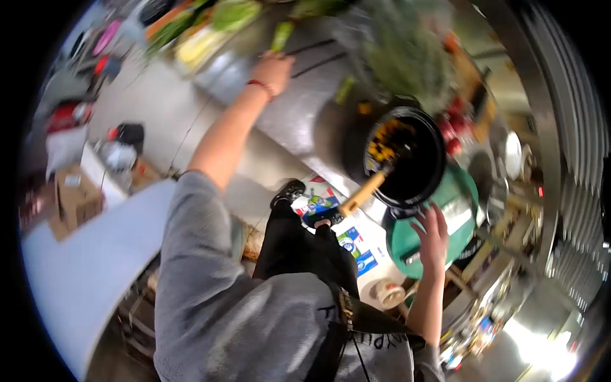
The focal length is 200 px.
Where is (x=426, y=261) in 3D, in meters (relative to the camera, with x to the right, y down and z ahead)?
(0.226, 0.124, 0.351)

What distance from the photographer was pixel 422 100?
39.1 cm

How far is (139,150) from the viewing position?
1.052 m

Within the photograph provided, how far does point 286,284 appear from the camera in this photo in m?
0.239

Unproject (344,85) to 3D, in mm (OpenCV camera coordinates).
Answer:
(67, -292, 431)

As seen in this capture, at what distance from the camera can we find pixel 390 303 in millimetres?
1594

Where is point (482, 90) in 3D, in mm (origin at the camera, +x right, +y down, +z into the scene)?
(683, -459, 495)

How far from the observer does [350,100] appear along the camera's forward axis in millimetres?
460

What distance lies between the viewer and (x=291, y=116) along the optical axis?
45.2cm

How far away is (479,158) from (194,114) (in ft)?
5.651

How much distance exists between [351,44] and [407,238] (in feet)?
1.832

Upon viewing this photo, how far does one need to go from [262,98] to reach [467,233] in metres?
0.864

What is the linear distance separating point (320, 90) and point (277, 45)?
0.170 m

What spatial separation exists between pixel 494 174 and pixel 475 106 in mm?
351

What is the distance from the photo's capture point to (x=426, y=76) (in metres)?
0.337

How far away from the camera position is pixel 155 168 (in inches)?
42.19

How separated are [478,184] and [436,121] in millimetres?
395

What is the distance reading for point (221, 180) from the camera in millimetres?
275
